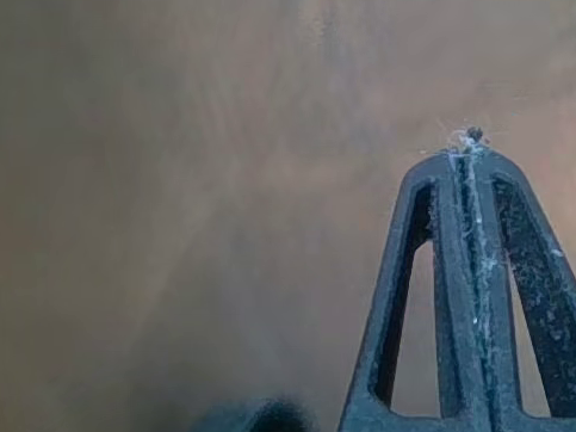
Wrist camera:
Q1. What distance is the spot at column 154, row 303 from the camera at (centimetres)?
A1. It's about 59.1 cm away.

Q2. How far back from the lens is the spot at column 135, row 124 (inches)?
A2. About 19.6 in.

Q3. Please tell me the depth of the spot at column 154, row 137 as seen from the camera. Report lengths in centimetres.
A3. 49.8 cm.

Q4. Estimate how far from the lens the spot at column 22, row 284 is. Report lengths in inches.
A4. That's 25.1 in.

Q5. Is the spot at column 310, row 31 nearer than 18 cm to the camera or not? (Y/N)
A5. N

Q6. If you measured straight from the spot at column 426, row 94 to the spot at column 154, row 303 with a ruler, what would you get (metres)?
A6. approx 0.284 m

